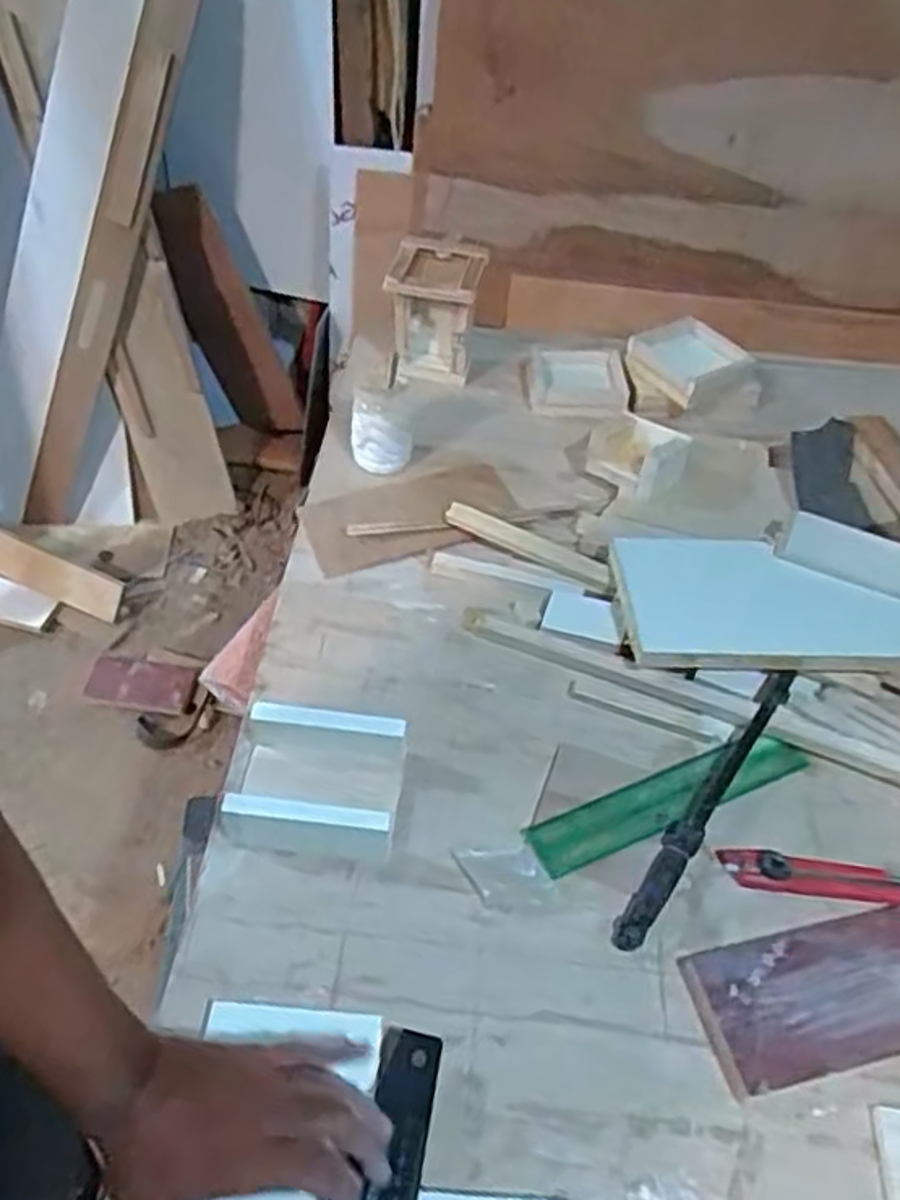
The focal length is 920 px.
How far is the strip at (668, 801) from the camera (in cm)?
74.5
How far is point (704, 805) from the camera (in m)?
0.723
